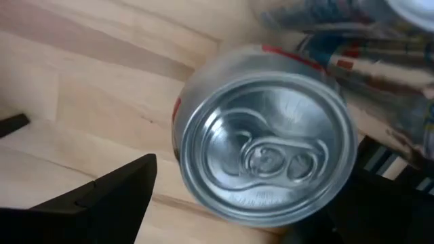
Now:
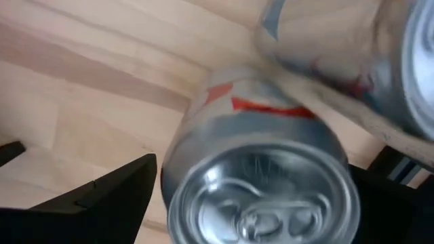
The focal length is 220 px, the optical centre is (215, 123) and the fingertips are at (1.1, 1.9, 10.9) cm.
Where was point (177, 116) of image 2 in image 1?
[179, 85]
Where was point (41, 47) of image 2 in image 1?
[40, 16]
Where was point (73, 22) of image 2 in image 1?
out of view
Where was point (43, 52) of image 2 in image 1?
[43, 21]
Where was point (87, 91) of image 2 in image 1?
[87, 61]
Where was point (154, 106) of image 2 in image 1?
[156, 76]
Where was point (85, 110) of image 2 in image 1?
[86, 81]
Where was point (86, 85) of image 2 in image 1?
[85, 55]
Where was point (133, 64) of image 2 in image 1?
[133, 32]
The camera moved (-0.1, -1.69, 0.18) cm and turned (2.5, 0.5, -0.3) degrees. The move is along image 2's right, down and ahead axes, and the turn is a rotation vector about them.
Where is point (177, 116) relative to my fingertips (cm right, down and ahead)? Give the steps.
Same point in image 1: (179, 85)
Lens distortion: small
Without the rotation = (179, 85) rotated by (-2.5, -0.5, 0.3) degrees = (177, 95)
Disparity in y = 95 − 116 = -21 px
Pixels from centre = 95 − 123 = -28 px
Depth = (focal length × move down − pixels from centre × move ahead) ÷ disparity = (220 × (-1.69) − (-28) × 0.18) ÷ (-21) = (-371.8 − (-5.04)) ÷ (-21) = -366.76 ÷ (-21) = 17.5 cm
Right of the camera = (x − centre x) × depth ÷ focal length = (177 − 215) × 17.5 ÷ 220 = -3.0 cm
Down from the camera = (y − centre y) × depth ÷ focal length = (116 − 123) × 17.5 ÷ 220 = -0.6 cm
Offset = (right, down, depth) − fingertips = (-3.0, -0.6, 17.5) − (1.1, 1.9, 10.9) = (-4.1, -2.5, 6.6) cm
Between the fingers? no
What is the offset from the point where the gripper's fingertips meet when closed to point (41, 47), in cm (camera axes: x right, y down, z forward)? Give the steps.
Same point in image 1: (40, 16)
Lens distortion: small
Without the rotation = (40, 16) rotated by (-2.5, -0.5, 0.3) degrees = (41, 26)
Disparity in y = 26 − 47 = -21 px
Pixels from centre = 26 − 123 = -97 px
Depth = (focal length × move down − pixels from centre × move ahead) ÷ disparity = (220 × (-1.69) − (-97) × 0.18) ÷ (-21) = (-371.8 − (-17.46)) ÷ (-21) = -354.34 ÷ (-21) = 16.9 cm
Right of the camera ≈ -13.6 cm
Down from the camera ≈ -5.9 cm
Offset = (right, down, depth) − fingertips = (-13.6, -5.9, 16.9) − (1.1, 1.9, 10.9) = (-14.7, -7.8, 6.0) cm
Between the fingers? no
